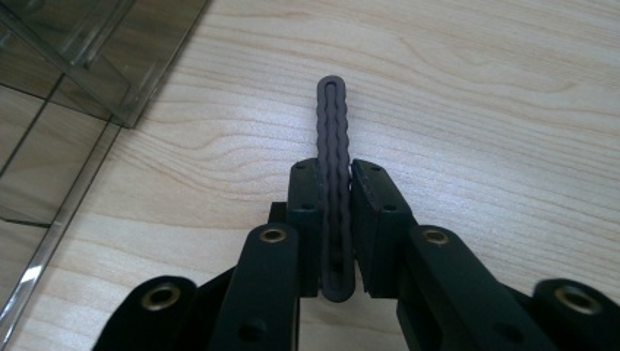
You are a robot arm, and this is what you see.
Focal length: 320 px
1. Okay, the spot at column 582, row 89 versus the dark grey ribbed strip at column 332, row 116: which one's closer to the camera?
the dark grey ribbed strip at column 332, row 116
2. Distance between the dark grey ribbed strip at column 332, row 116 and the spot at column 29, row 288 please
Answer in meters.
around 0.126 m
3. Is the spot at column 19, row 92 or the spot at column 29, row 288 the nearer one?
the spot at column 29, row 288
